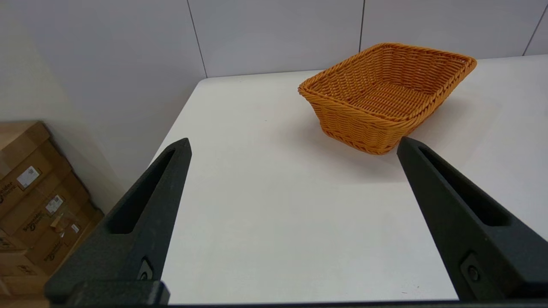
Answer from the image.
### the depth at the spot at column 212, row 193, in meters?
0.404

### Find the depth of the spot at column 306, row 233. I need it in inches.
13.4

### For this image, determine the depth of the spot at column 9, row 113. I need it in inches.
33.4

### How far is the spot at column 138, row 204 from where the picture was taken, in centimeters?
8.7

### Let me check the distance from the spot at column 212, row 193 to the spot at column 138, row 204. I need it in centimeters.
32.4

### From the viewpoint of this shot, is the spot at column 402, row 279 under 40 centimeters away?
yes

